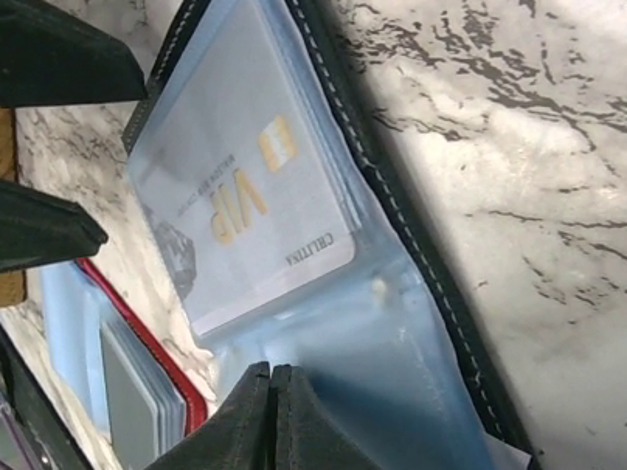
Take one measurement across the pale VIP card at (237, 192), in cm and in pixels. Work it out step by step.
Physical span ≈ 5.4 cm
Endpoints: (189, 78), (280, 295)
Span in the image = √((280 − 189)² + (295 − 78)²) = 235 px
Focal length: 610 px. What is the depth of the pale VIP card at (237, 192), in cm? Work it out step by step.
Depth = focal length × physical span ÷ span in the image = 610 × 5.4 ÷ 235 = 14.0 cm
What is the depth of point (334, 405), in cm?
13.8
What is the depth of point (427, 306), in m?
0.112
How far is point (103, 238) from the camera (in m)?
0.146
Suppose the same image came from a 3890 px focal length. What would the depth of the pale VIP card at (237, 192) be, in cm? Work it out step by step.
Depth = focal length × physical span ÷ span in the image = 3890 × 5.4 ÷ 235 = 89.4 cm
